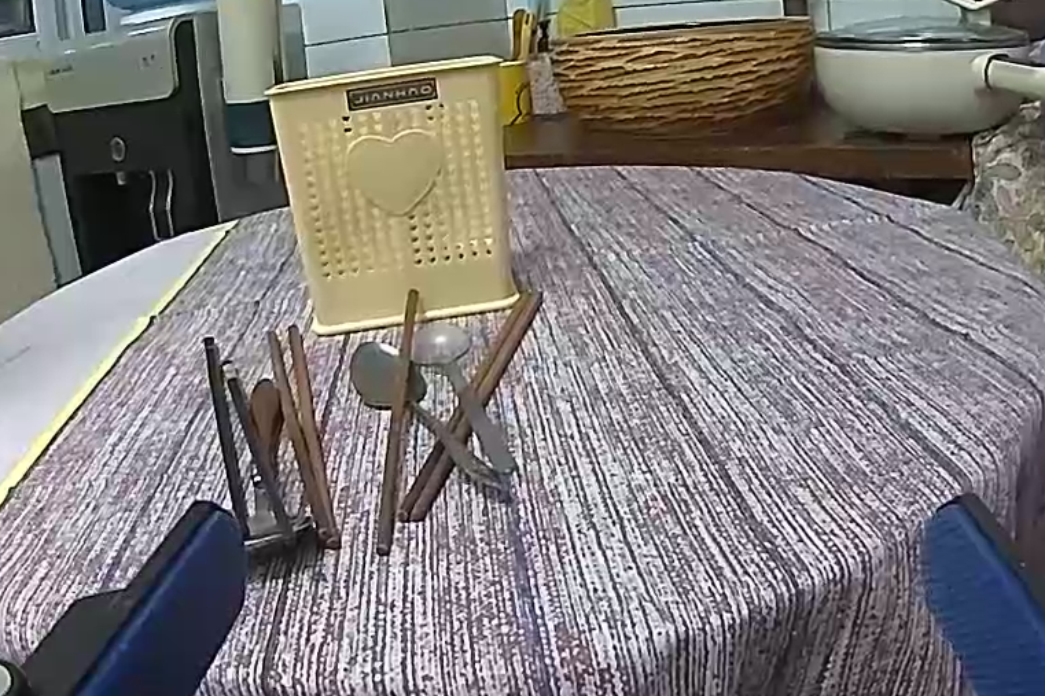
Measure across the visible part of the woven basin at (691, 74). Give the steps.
Physical size ≈ 13.6 cm
Opposite edges: (680, 24), (689, 130)
Size in pixels = √((689 − 680)² + (130 − 24)²) = 106 px
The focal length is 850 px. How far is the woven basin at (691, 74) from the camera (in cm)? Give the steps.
Depth = focal length × physical size ÷ size in pixels = 850 × 13.6 ÷ 106 = 109.1 cm
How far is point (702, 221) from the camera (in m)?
0.695
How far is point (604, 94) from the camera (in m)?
1.096
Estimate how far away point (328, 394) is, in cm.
42.7
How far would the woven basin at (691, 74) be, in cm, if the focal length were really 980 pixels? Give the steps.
Depth = focal length × physical size ÷ size in pixels = 980 × 13.6 ÷ 106 = 125.7 cm
